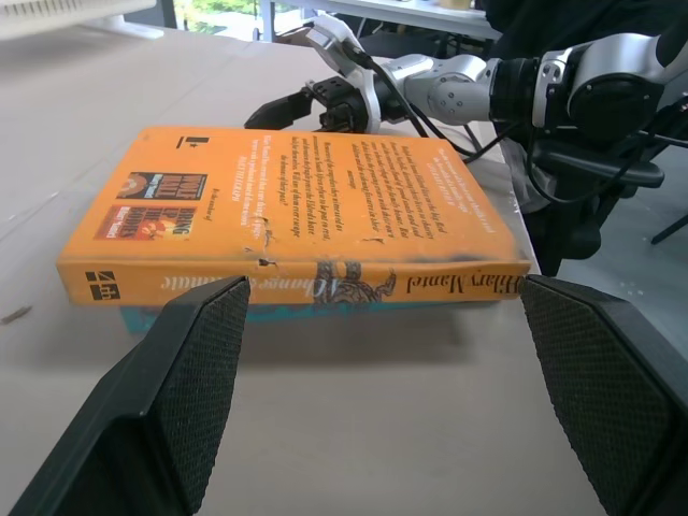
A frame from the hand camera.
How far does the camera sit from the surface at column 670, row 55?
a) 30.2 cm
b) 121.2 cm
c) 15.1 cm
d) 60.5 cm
a
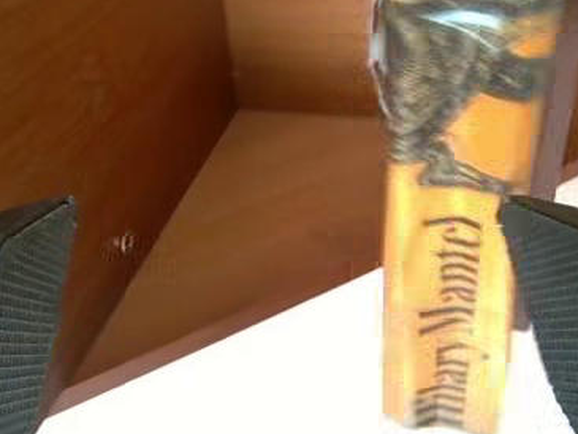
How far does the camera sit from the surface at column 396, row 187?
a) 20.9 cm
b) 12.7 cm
b
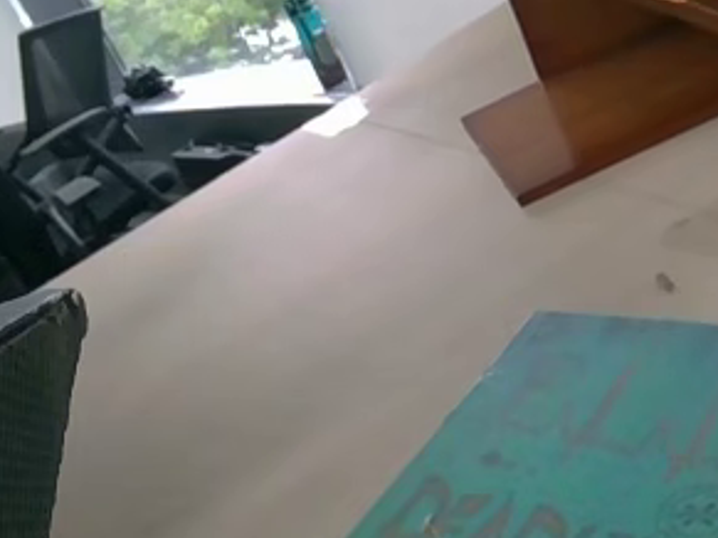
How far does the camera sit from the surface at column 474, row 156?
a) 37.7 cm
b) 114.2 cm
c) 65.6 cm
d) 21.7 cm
c
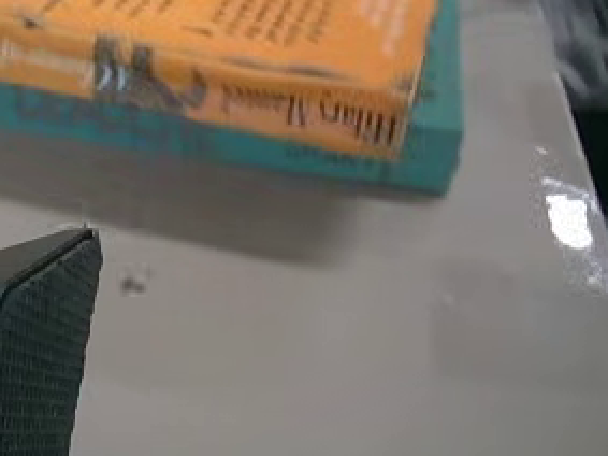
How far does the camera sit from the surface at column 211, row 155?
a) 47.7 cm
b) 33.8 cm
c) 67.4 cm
b
